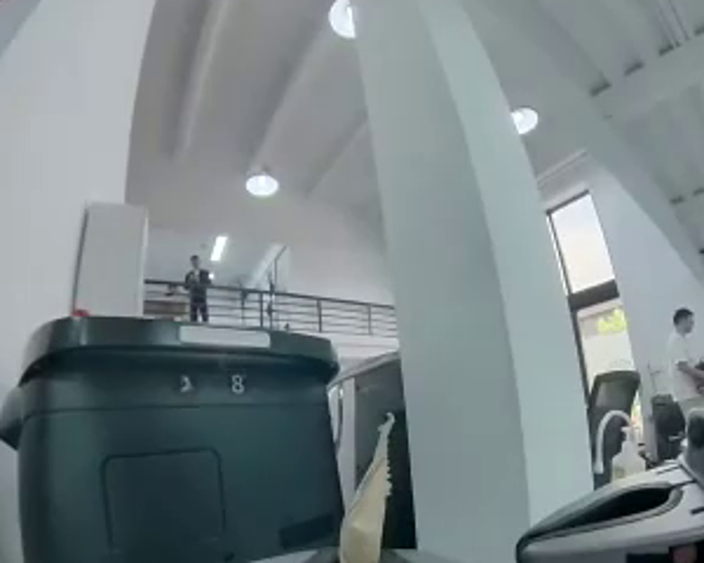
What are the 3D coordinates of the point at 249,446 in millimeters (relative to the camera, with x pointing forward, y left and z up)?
(494, 161, -251)

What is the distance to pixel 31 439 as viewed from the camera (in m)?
0.341

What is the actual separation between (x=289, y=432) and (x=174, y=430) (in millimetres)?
194

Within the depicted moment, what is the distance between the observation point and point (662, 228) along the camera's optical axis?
2833 millimetres

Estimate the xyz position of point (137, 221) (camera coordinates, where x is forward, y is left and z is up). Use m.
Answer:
(1.564, 1.000, 0.320)

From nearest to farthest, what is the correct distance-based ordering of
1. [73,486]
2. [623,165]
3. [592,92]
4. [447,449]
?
[73,486], [447,449], [592,92], [623,165]

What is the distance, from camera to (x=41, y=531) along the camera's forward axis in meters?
0.288

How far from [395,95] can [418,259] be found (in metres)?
0.425

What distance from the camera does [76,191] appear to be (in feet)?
3.889

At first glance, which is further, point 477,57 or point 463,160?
point 477,57

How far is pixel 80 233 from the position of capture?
1.340 meters

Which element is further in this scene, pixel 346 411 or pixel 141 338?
pixel 346 411

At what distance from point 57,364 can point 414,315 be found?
57.0 centimetres

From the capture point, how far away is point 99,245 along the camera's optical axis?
1.422m

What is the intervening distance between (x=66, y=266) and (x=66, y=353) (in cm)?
106.0

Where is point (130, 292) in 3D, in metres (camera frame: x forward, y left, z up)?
(1.414, 0.960, -0.009)

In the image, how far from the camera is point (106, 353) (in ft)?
1.363

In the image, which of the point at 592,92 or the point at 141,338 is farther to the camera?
the point at 592,92

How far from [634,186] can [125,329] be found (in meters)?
3.363

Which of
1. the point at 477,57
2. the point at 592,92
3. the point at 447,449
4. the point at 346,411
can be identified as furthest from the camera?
the point at 592,92

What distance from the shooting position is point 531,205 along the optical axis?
630mm

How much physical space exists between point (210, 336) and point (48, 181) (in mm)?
870

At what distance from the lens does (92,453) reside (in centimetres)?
36.2
